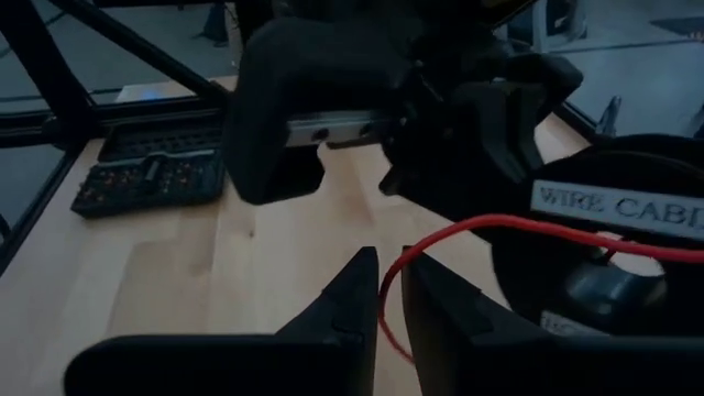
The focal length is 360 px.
[request] The spot at pixel (216, 57) from the spot at pixel (464, 289), distance in inches? Answer in a sentence.
[reply] Measured in 3D, the distance from the spot at pixel (216, 57) to the spot at pixel (464, 289) is 129.0 in.
[request] Need depth of the spot at pixel (216, 57) from the camera. Give it in inches. Answer in a sentence.
[reply] The z-distance from the camera to the spot at pixel (216, 57) is 114.3 in.
[request] How far from the camera would you say the spot at pixel (76, 56) is in inches? Answer in a sentence.
[reply] Relative to the camera, the spot at pixel (76, 56) sits at a depth of 106.1 in.
[request] Measure how far the spot at pixel (76, 56) and the spot at pixel (30, 138) are from each other. Give it in inches. Answer in a sentence.
[reply] As the crow flies, the spot at pixel (76, 56) to the spot at pixel (30, 138) is 114.8 in.
[request] Give me the depth of the spot at pixel (638, 48). Give it in inches. Answer in a sentence.
[reply] In this image, the depth of the spot at pixel (638, 48) is roughly 118.7 in.
[request] What's the distance from my viewpoint to the spot at pixel (464, 289) in inches? Answer in a sentence.
[reply] The camera is separated from the spot at pixel (464, 289) by 3.0 in.
[request] Estimate how far the spot at pixel (282, 242) lies from the spot at pixel (638, 48) in the physical scene. Give it in inches. Answer in a sentence.
[reply] The Euclidean distance from the spot at pixel (638, 48) to the spot at pixel (282, 242) measures 152.1 in.
[request] the depth at the spot at pixel (30, 138) in inches? Answer in a sentence.
[reply] As far as I can tell, the spot at pixel (30, 138) is 20.2 in from the camera.
